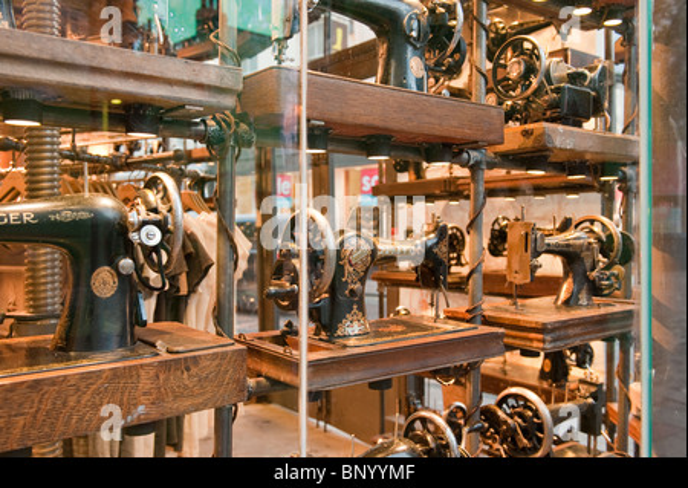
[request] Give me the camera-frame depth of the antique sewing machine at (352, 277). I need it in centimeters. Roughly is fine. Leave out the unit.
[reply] 165
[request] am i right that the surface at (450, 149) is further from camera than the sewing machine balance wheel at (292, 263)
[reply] yes
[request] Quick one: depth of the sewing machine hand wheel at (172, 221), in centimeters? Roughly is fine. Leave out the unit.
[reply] 145
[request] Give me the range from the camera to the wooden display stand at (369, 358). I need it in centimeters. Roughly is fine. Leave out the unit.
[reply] 157
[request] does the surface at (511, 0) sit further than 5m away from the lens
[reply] no
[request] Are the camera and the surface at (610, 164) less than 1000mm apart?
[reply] no
